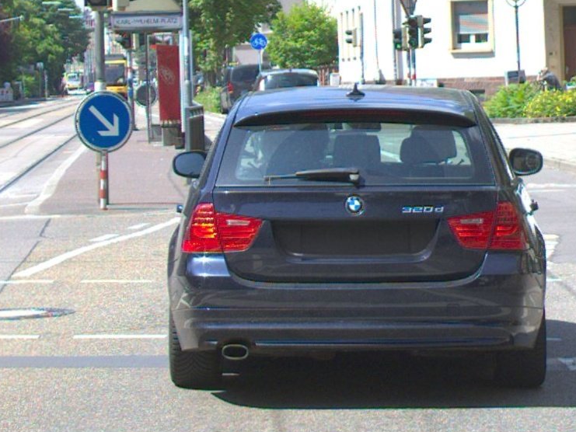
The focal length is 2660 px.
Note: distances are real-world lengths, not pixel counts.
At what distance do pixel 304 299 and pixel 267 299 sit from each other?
160mm

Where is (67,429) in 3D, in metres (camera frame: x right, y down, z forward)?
(-0.92, 0.88, 11.21)

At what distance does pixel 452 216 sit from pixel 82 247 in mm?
11724

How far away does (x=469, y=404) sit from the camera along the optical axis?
1187cm

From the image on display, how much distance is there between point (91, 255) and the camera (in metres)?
21.6

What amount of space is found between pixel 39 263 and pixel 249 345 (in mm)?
9531

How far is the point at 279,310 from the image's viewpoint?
11.3 meters

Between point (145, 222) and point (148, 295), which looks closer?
point (148, 295)

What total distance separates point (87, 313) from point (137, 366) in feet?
10.0

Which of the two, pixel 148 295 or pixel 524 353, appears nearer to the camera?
pixel 524 353

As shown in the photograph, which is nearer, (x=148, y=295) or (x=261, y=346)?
(x=261, y=346)

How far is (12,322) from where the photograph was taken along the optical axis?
15850 millimetres

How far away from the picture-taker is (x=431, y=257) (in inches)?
455

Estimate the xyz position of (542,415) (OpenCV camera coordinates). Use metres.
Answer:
(1.12, 0.87, 11.67)

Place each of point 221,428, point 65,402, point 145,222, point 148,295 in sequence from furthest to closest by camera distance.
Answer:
point 145,222 > point 148,295 > point 65,402 > point 221,428

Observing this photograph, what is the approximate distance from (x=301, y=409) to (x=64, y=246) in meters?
11.0

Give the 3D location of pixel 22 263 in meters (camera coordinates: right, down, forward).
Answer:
(-2.04, 0.36, 20.59)

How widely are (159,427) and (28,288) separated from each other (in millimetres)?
7209

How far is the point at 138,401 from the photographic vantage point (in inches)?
477

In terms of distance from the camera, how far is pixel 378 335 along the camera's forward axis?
444 inches

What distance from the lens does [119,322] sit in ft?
51.7

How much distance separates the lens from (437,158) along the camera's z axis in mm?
12005

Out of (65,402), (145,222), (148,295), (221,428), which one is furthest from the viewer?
(145,222)
